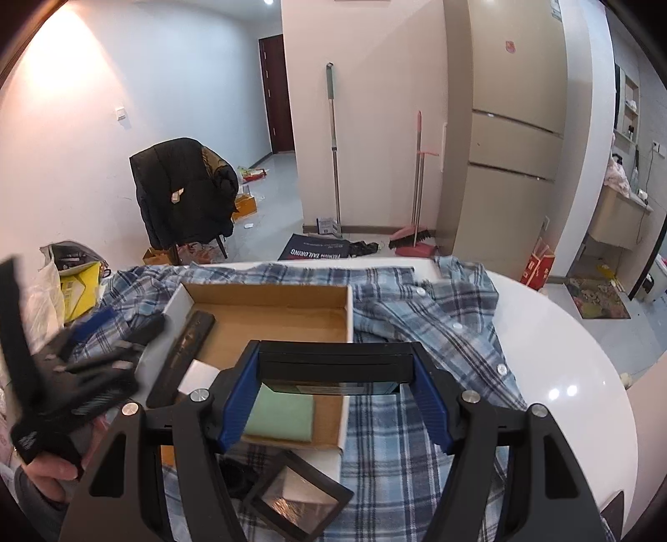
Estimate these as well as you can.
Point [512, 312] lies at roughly 0.30 m from the camera.
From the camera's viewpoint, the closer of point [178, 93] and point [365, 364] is point [365, 364].
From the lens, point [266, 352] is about 0.11 m away.
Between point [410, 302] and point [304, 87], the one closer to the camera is point [410, 302].
